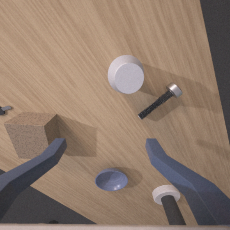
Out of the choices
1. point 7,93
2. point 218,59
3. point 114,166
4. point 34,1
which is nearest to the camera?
point 34,1

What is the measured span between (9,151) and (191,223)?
0.80 metres

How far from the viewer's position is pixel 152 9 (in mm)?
160

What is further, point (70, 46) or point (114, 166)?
point (114, 166)

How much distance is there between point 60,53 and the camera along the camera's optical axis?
0.598 ft

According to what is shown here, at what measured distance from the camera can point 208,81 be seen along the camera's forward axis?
0.685 feet

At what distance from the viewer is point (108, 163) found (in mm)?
308

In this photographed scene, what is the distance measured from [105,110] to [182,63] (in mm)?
170

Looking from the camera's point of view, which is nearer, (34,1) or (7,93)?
(34,1)

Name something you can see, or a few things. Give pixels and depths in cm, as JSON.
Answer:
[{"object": "bolt", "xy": [170, 92], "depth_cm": 19.8}, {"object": "box", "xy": [32, 133], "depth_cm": 19.6}, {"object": "bottle", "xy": [126, 74], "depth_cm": 10.7}, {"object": "key", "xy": [4, 109], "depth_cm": 22.3}, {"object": "bowl", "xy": [111, 179], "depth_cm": 33.5}]

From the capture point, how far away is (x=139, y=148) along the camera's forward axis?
0.28 metres

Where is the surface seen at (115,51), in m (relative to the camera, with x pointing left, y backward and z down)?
(-0.001, -0.182, -0.109)

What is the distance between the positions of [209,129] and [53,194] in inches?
20.52

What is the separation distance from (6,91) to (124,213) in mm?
574

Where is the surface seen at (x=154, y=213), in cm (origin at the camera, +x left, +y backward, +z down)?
(-16.7, -45.1, 41.5)

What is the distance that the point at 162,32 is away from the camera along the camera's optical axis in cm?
17.2

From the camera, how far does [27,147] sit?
0.21 meters

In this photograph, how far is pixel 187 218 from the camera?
48.1cm
